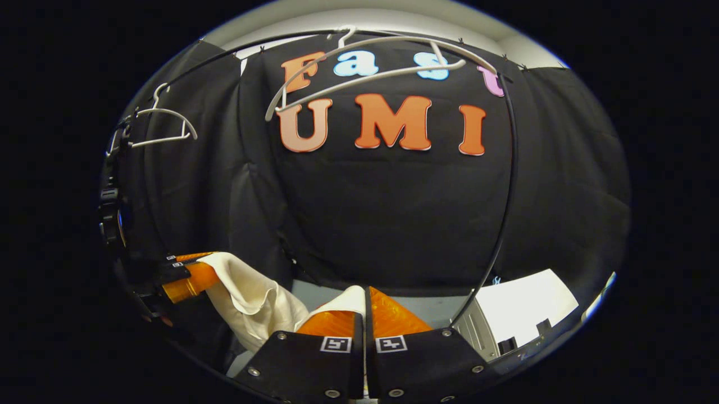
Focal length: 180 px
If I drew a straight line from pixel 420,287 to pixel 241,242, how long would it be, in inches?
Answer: around 53.1in
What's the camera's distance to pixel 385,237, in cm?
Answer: around 105.8cm
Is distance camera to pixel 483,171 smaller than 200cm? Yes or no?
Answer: yes
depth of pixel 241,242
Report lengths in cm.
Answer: around 93.1cm
